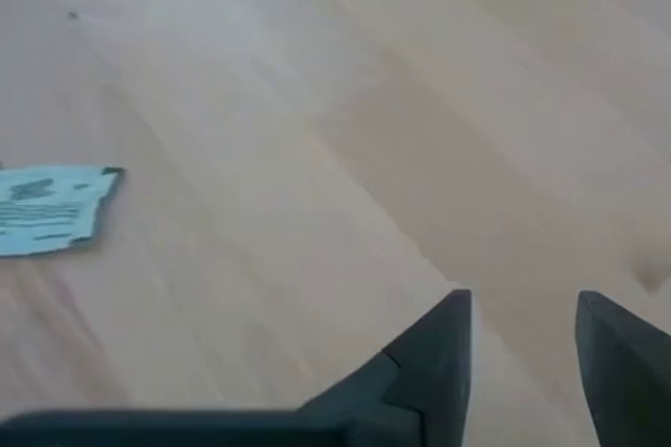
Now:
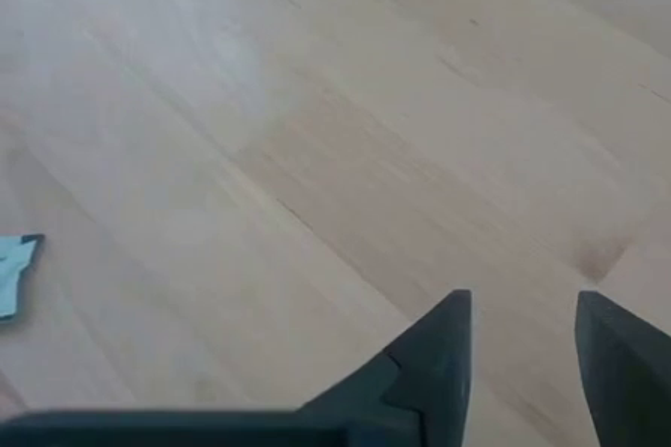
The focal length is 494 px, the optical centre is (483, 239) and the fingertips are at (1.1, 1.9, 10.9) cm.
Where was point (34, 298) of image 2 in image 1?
[110, 226]
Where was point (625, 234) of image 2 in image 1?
out of view
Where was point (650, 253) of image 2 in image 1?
out of view
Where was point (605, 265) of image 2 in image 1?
[661, 276]
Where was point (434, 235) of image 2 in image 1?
[496, 228]
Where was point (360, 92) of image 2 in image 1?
[437, 80]
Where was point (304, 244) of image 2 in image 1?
[372, 218]
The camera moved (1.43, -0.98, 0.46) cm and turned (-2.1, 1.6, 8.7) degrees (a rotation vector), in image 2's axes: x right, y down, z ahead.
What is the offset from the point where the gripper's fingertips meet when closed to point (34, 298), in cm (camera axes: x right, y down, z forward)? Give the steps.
Same point in image 1: (110, 226)
Lens distortion: small
Without the rotation = (110, 226) rotated by (2.1, -1.6, -8.7) degrees = (89, 266)
Disparity in x = 89 − 34 = 55 px
Pixels from centre = 89 − 483 = -394 px
Depth = (focal length × move right − pixels from centre × move ahead) ÷ disparity = (494 × 1.43 − (-394) × 0.46) ÷ 55 = (706.42 − (-181.24)) ÷ 55 = 887.66 ÷ 55 = 16.1 cm
Right of the camera ≈ -14.8 cm
Down from the camera ≈ 2.0 cm
From the fingertips = (right, down, depth) − fingertips = (-14.8, 2.0, 16.1) − (1.1, 1.9, 10.9) = (-15.9, 0.1, 5.2) cm
Would the fingertips close on that exact spot? no
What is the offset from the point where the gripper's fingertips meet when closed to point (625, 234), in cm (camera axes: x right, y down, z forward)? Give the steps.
Same point in image 1: out of view, so can't triangulate
Estimated depth ≈ 15.2 cm
Right of the camera = (x − centre x) × depth ÷ focal length = (625 − 483) × 15.2 ÷ 494 = 4.4 cm
Down from the camera = (y − centre y) × depth ÷ focal length = (234 − 239) × 15.2 ÷ 494 = -0.2 cm
From the fingertips = (right, down, depth) − fingertips = (4.4, -0.2, 15.2) − (1.1, 1.9, 10.9) = (3.3, -2.1, 4.3) cm
Would the fingertips close on that exact spot? no
